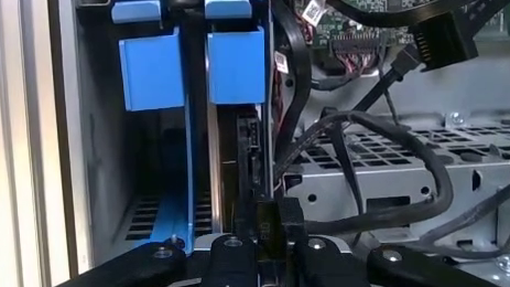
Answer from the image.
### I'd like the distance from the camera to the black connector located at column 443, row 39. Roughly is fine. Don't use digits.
twelve centimetres

